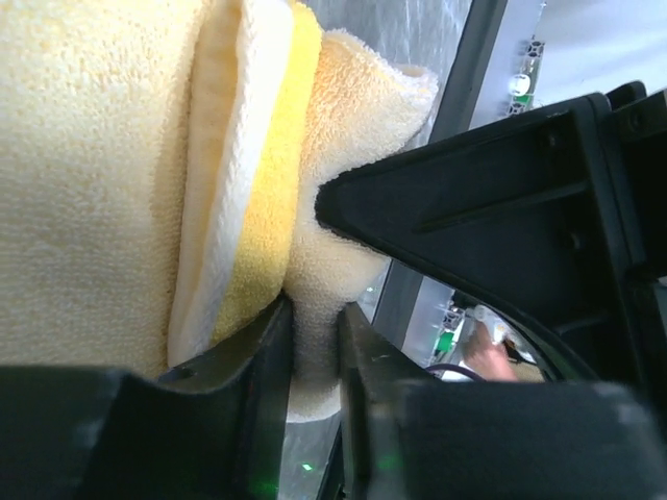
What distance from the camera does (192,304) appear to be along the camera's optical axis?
0.331 feet

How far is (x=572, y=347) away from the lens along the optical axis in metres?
0.120

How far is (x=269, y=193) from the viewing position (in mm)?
109

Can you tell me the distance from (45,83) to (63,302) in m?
0.042

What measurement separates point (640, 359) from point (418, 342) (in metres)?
0.447

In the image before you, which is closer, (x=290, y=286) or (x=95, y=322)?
(x=95, y=322)

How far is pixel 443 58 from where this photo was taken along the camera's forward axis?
0.908ft

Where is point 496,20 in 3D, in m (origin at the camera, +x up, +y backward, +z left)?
(0.220, -0.381, -0.155)

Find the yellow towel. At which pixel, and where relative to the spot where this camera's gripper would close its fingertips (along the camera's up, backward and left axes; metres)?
(116, 156), offset (0.038, 0.065, 0.039)

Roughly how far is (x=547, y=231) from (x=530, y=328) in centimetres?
2.9

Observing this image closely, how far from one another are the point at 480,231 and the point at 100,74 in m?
0.103

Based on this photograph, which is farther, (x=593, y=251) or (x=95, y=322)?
(x=593, y=251)

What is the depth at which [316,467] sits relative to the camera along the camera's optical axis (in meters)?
0.291

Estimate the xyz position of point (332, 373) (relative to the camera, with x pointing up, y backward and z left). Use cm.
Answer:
(-4.0, -13.5, 0.0)

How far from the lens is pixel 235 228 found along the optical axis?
0.325 ft

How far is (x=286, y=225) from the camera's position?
11.7 centimetres

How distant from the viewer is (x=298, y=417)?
140 mm

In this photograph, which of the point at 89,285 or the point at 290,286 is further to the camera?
the point at 290,286
